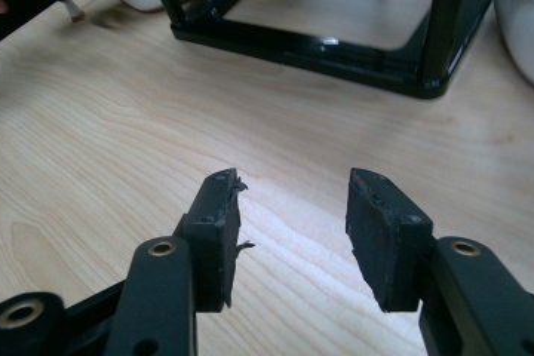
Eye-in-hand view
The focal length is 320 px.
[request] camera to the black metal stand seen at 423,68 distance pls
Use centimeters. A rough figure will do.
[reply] 21 centimeters
